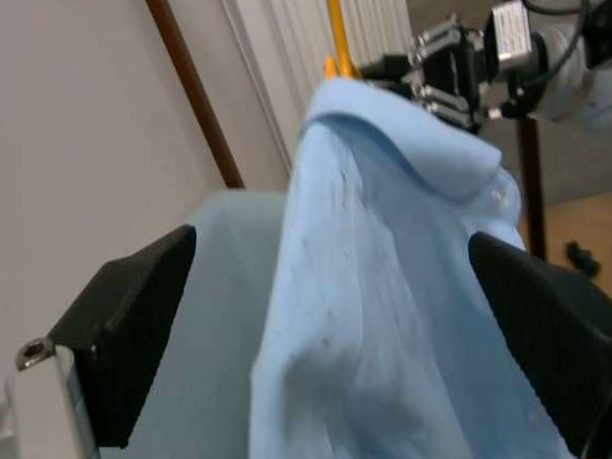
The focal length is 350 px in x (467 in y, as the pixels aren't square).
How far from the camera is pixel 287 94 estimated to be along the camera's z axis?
4.153ft

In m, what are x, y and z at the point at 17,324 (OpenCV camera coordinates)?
(-0.415, 0.102, 0.489)

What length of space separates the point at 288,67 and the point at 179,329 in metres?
0.810

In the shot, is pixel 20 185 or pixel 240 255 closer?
pixel 20 185

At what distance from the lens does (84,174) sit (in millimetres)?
617

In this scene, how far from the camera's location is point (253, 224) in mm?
864

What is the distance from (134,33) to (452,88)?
71.4cm

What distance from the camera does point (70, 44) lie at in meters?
0.635

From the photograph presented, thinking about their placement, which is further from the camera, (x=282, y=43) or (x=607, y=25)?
(x=282, y=43)

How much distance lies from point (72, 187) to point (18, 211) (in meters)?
0.091

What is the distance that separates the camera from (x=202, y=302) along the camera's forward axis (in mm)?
759

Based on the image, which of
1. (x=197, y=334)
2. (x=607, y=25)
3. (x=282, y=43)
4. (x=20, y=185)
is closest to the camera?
(x=607, y=25)

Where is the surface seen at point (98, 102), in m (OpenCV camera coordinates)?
(-0.399, -0.183, 0.666)

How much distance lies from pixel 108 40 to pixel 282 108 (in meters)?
0.664

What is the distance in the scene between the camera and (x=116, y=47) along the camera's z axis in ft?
2.386

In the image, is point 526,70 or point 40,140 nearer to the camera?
point 526,70

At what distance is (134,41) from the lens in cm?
77.4

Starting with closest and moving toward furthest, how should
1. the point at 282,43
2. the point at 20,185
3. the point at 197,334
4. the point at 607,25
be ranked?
the point at 607,25 → the point at 20,185 → the point at 197,334 → the point at 282,43

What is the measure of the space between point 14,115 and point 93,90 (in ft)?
0.499

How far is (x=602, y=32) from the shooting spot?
0.323 meters

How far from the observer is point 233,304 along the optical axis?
84.9 centimetres

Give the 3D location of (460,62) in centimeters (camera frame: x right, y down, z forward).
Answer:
(15.4, -12.4, 34.8)

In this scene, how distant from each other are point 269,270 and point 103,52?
505 mm
